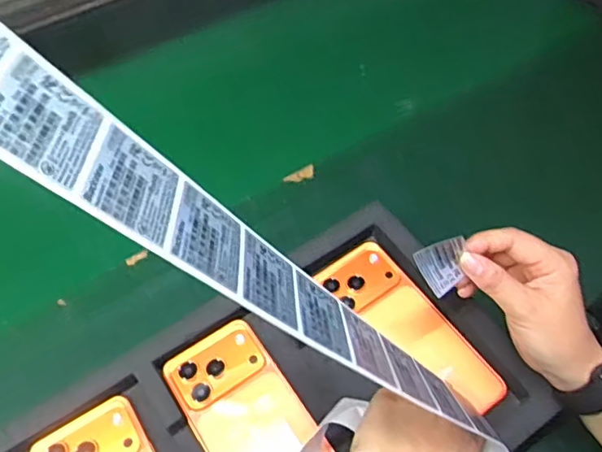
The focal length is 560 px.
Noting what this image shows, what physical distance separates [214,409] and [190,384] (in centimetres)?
2.6

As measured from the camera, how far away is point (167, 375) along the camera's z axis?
1.404ft

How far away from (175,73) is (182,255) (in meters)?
0.81

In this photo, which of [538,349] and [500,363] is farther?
[500,363]

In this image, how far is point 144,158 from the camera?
215 millimetres

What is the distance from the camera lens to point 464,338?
1.465ft

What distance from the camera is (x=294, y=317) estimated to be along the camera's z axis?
0.25 meters

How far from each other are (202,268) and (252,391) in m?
0.24

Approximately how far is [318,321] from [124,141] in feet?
0.39

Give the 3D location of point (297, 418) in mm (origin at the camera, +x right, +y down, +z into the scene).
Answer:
(-3, 144, 420)

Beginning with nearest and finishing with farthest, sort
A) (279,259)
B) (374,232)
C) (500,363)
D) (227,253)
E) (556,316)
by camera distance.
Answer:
1. (227,253)
2. (279,259)
3. (556,316)
4. (500,363)
5. (374,232)

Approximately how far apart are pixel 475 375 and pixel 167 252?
12.45 inches

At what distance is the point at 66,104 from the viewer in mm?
193

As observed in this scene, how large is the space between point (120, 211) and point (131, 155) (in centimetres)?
2.6

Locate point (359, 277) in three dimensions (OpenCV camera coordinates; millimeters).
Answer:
(49, 43, 471)

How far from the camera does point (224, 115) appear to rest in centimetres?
96.6

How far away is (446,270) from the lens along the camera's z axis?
39.0 cm

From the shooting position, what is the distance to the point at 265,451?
0.41 meters

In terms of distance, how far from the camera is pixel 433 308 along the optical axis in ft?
1.51

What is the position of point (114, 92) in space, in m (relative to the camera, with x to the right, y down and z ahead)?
(-0.325, -0.233, 0.976)

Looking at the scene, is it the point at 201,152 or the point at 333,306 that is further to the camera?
the point at 201,152

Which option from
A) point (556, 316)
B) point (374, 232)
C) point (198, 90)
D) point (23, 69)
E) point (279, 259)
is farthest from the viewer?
point (198, 90)

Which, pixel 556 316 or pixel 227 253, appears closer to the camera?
pixel 227 253
